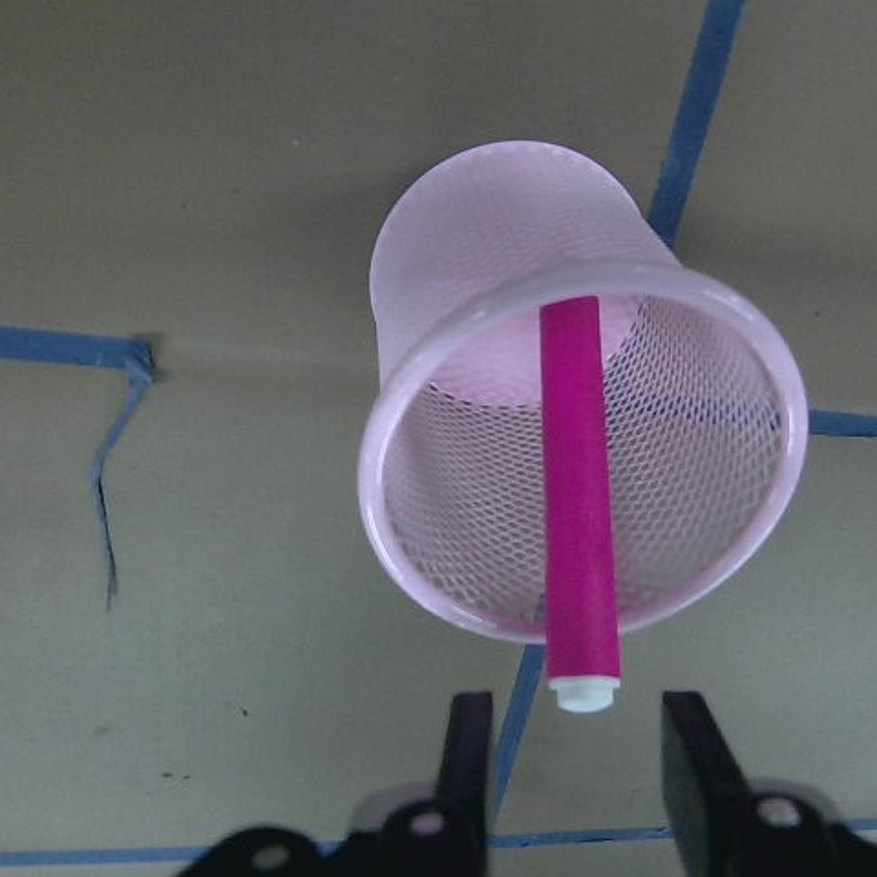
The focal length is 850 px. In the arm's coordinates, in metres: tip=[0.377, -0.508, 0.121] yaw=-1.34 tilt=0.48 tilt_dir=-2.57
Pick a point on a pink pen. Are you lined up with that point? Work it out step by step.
Pink pen: at (578, 516)
Going straight down, the gripper lands at: (535, 598)
Error right in the image ≈ 0.010 m
Error up in the image ≈ 0.023 m
Image right, in the arm's axes = (cos(yaw), sin(yaw)) = (cos(-1.34), sin(-1.34)) = (0.229, -0.973)
Image up, in the arm's axes = (-sin(yaw), cos(yaw)) = (0.973, 0.229)
Move = error right × image right + error up × image up = 0.010 × (0.229, -0.973) + 0.023 × (0.973, 0.229) = (0.025, -0.004) m
Goal = tip + move = (0.377, -0.508) + (0.025, -0.004) = (0.402, -0.512) m
Length of the move = √(0.025² + (-0.004)²) = 0.025 m
Lined up (within 0.02 m)? 0.025 ≥ 0.02, so no
